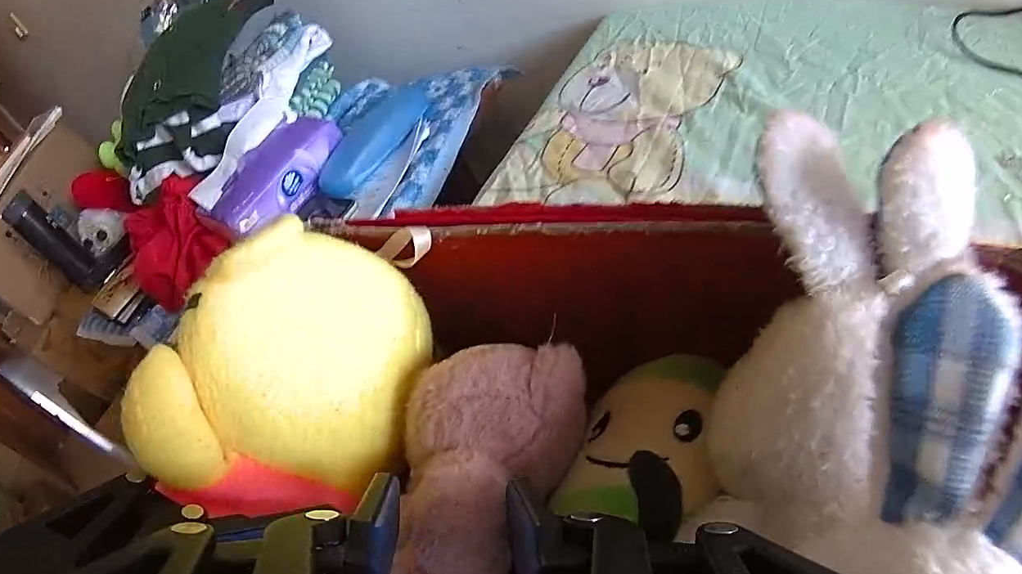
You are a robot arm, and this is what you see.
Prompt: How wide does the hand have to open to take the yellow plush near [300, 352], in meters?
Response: My estimate is 0.086 meters.

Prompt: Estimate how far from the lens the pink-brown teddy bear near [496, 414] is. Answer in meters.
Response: Estimated at 0.189 meters.

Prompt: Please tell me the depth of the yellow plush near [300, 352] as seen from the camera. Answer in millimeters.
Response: About 194 millimeters from the camera.

